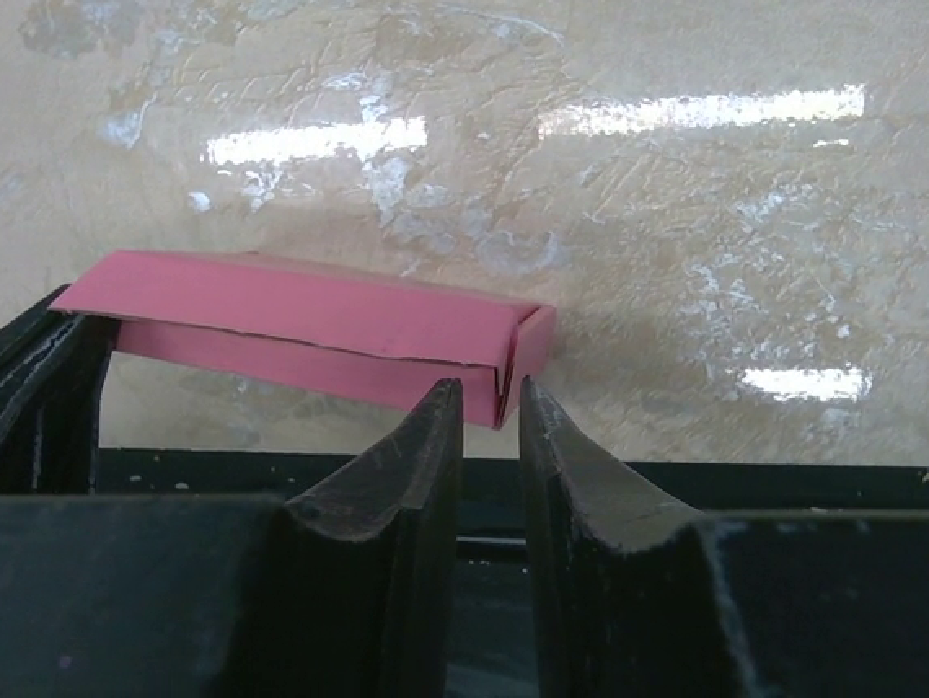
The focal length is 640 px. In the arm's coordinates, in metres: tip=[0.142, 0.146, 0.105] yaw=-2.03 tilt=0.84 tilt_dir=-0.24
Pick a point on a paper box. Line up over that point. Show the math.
Paper box: at (344, 331)
Spot straight below the gripper: (501, 383)
Error right in the picture ≈ -0.037 m
Error up in the picture ≈ 0.013 m
Picture right, in the arm's axes = (cos(yaw), sin(yaw)) = (cos(-2.03), sin(-2.03)) = (-0.443, -0.896)
Picture up, in the arm's axes = (-sin(yaw), cos(yaw)) = (0.896, -0.443)
Move = error right × picture right + error up × picture up = -0.037 × (-0.443, -0.896) + 0.013 × (0.896, -0.443) = (0.028, 0.027) m
Goal = tip + move = (0.142, 0.146) + (0.028, 0.027) = (0.170, 0.173) m
Length of the move = √(0.028² + 0.027²) = 0.039 m
Lined up already (within 0.02 m)? 0.039 ≥ 0.02, so no
